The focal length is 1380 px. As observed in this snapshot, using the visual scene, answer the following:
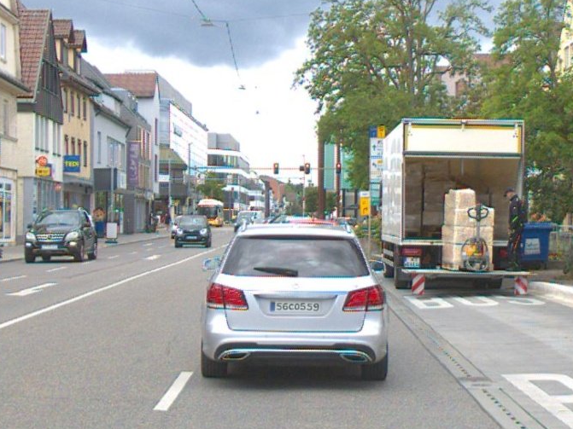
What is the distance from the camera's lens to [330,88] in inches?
3132

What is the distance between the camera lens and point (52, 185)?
244ft

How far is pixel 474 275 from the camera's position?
28.4 meters

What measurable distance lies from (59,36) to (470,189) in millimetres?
49801

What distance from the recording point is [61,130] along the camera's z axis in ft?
252

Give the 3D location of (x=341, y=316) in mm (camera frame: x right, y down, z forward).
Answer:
(488, 872, 12329)

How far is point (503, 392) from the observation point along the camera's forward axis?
496 inches

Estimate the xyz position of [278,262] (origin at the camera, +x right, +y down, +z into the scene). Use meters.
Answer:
(-0.08, 0.47, 14.39)

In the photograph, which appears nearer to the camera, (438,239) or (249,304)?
(249,304)

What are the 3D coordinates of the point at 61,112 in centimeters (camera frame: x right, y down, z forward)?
(-1234, -533, 7575)

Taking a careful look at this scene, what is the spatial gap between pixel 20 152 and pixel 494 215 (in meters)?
44.8

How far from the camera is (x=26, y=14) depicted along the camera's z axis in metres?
72.9

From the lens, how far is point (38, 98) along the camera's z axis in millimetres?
69344

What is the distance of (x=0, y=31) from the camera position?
60.7 metres

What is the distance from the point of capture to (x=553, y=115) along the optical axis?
3434cm

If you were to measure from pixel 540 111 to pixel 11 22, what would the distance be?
34.9 meters

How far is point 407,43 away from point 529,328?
61.7m

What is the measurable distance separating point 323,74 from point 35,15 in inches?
660

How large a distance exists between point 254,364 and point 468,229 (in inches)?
609
